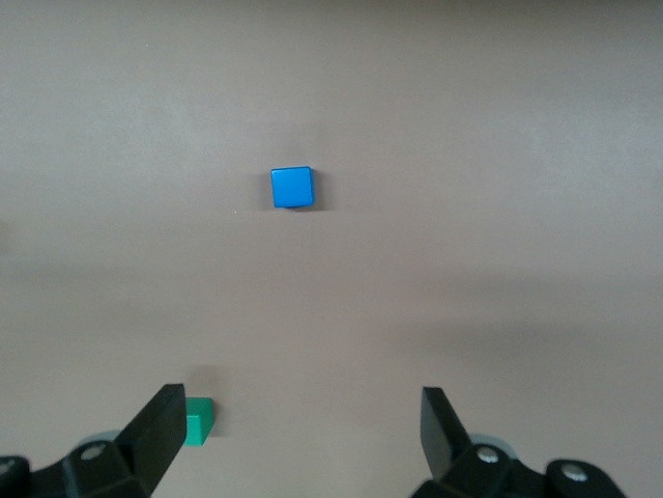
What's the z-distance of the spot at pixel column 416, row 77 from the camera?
0.532m

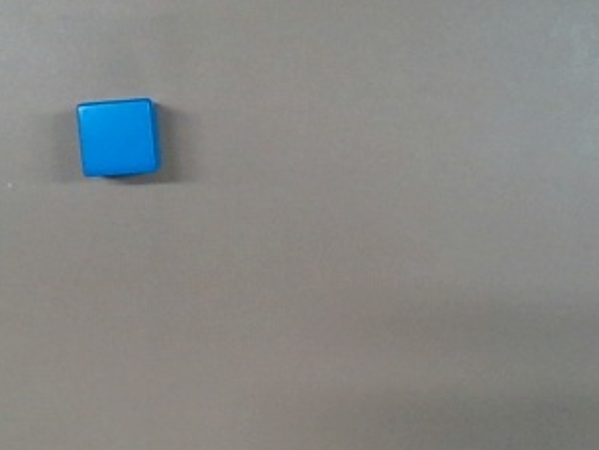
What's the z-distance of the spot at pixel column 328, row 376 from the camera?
0.590m

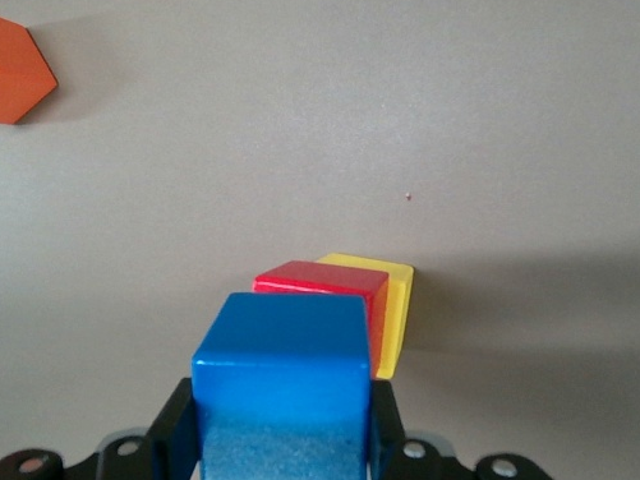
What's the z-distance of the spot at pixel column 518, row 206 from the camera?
0.264m

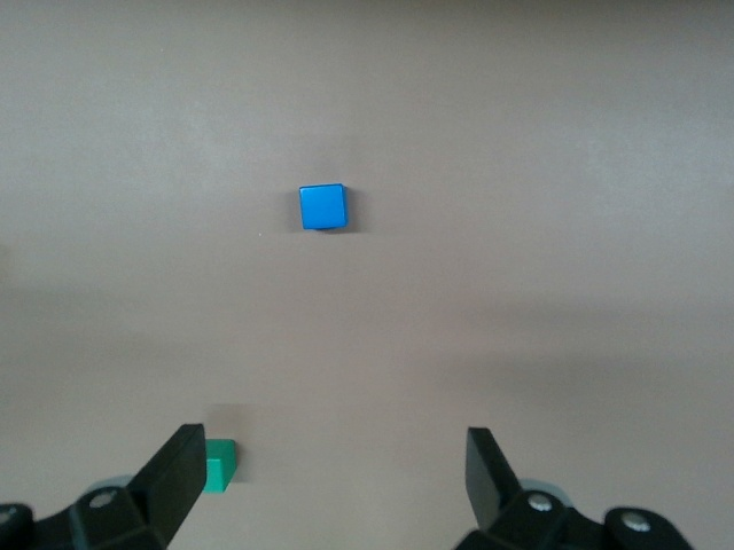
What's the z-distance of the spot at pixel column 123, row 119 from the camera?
0.546m

